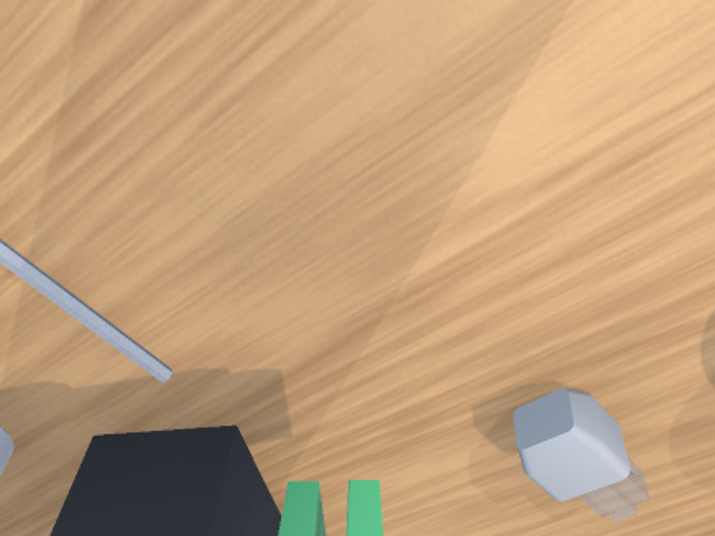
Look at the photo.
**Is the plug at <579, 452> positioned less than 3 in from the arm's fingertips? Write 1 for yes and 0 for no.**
1

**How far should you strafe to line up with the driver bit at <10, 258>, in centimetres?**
That's 5.7 cm left.

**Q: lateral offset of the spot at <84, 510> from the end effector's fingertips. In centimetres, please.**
5.3 cm left, approximately.

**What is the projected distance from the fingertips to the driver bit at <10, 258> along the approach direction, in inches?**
1.1 in forward.

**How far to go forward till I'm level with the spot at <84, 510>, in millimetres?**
Close to 12 mm.

